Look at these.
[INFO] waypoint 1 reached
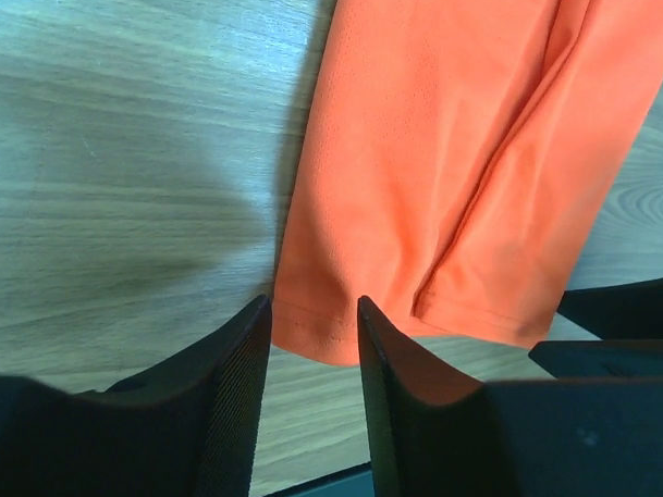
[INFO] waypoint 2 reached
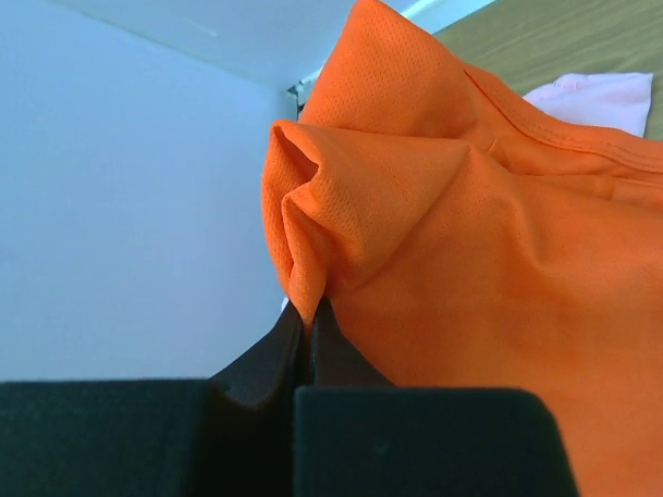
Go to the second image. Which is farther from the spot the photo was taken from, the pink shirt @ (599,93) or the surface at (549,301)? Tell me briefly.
Looks like the pink shirt @ (599,93).

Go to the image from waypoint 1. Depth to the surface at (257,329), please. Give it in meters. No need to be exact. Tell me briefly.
0.12 m from the camera.

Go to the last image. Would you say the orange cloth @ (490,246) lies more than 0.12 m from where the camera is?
yes

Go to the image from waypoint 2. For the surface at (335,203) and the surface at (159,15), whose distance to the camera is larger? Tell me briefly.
That would be the surface at (159,15).

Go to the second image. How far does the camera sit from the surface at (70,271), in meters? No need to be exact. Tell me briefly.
Around 0.32 m.

